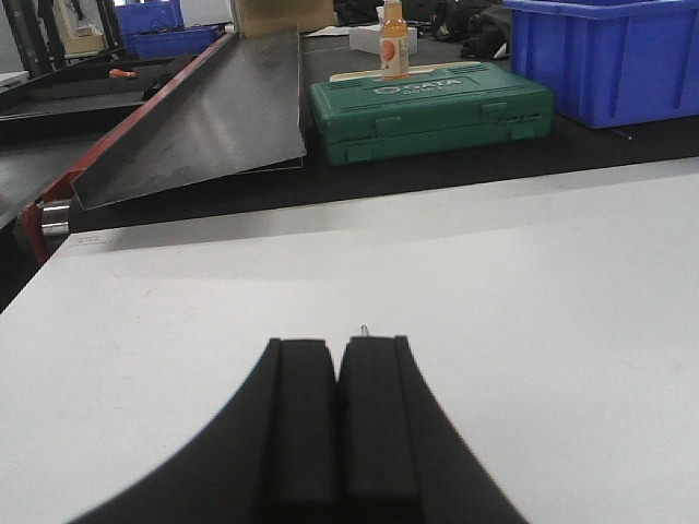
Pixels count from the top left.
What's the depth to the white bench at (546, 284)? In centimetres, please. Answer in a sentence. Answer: It's roughly 52.8 centimeters from the lens.
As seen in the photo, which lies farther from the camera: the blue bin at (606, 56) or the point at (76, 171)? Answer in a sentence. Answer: The point at (76, 171) sits farther back.
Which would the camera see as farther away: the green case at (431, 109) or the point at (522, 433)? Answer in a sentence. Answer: The green case at (431, 109) is further away.
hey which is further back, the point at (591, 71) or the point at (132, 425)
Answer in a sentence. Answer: The point at (591, 71) sits farther back.
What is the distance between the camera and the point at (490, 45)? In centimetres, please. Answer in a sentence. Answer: It's about 149.5 centimeters away.
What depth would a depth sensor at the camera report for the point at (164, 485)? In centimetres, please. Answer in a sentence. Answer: The point at (164, 485) sits about 7.1 centimeters away.
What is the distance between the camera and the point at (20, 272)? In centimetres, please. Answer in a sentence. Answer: The camera is 81.1 centimeters from the point at (20, 272).
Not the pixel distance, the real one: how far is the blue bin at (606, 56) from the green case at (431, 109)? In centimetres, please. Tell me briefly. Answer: Roughly 25.5 centimeters in a straight line.
